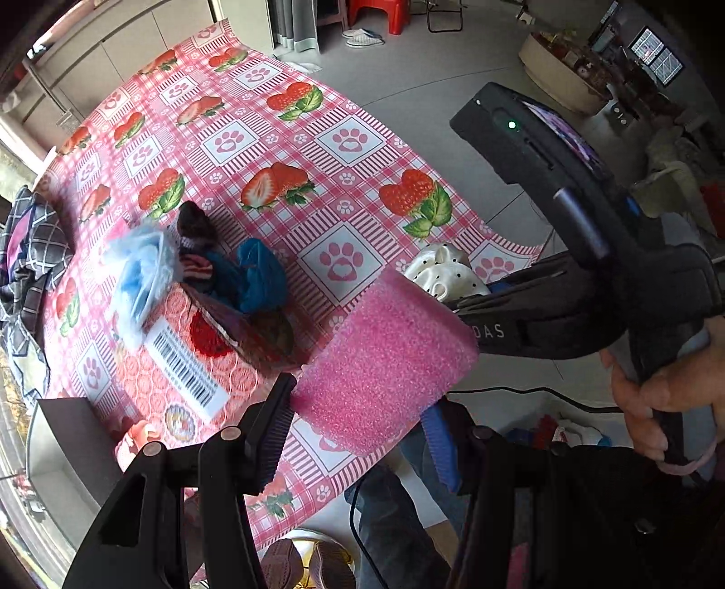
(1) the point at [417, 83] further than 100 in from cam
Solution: no
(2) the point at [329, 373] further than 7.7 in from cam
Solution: no
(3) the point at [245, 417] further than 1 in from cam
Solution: yes
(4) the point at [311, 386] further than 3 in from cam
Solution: yes
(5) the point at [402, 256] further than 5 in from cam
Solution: yes
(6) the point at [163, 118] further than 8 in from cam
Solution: yes
